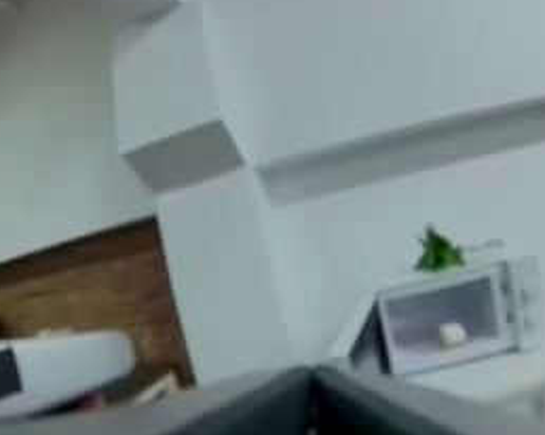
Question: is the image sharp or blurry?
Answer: Blurry and soft overall

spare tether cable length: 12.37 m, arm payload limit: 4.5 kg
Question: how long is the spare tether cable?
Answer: The spare tether cable is 12.37 m long.

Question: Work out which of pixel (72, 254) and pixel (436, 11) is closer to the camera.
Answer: That's pixel (436, 11).

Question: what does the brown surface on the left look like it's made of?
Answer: It looks like wood, or a wood-effect finish.

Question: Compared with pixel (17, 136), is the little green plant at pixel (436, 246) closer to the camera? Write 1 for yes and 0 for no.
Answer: 1

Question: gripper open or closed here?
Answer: Looks closed, but hard to be sure

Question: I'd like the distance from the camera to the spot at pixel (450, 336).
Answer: Around 70.9 centimeters.

